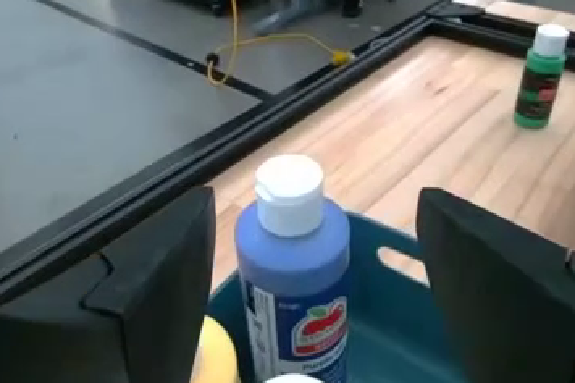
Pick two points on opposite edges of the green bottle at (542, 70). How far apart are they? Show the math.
Real size ≈ 10.3 cm
Opposite edges: (530, 129), (553, 25)
Apparent size = √((553 − 530)² + (129 − 25)²) = 107 px
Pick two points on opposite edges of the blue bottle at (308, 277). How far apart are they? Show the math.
Real size ≈ 4.5 cm
Opposite edges: (239, 277), (348, 277)
Apparent size = 348 − 239 = 109 px
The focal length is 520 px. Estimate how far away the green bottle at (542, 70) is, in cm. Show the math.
Depth = focal length × real size / apparent size = 520 × 10.3 / 107 = 50.1 cm
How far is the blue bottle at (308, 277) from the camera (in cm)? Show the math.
Depth = focal length × real size / apparent size = 520 × 4.5 / 109 = 21.5 cm
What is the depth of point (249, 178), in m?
0.473
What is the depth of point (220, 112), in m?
2.190
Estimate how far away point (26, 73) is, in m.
2.574
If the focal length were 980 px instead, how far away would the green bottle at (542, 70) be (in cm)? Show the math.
Depth = focal length × real size / apparent size = 980 × 10.3 / 107 = 94.3 cm
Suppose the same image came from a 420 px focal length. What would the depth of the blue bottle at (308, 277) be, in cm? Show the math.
Depth = focal length × real size / apparent size = 420 × 4.5 / 109 = 17.3 cm
